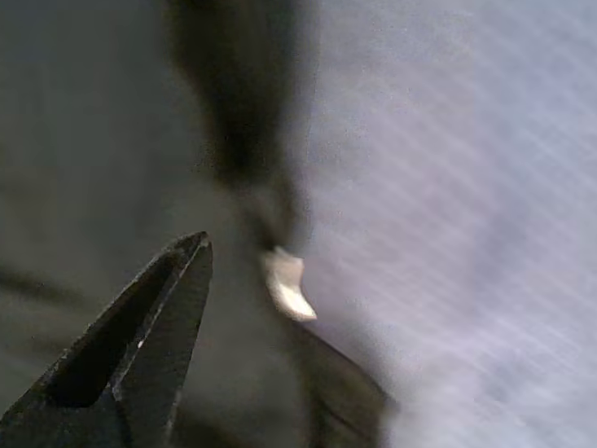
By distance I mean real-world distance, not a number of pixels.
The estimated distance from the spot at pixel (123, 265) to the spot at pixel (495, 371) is 14.2 cm.
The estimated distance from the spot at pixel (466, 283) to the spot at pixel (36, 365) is 16.8 cm.
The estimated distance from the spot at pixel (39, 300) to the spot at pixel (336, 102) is 13.2 cm.
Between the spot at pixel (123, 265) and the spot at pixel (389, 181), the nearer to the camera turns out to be the spot at pixel (389, 181).
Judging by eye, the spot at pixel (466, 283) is 17.7 cm from the camera.
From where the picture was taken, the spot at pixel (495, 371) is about 18.6 cm away.
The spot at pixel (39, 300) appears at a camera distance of 20.6 cm.
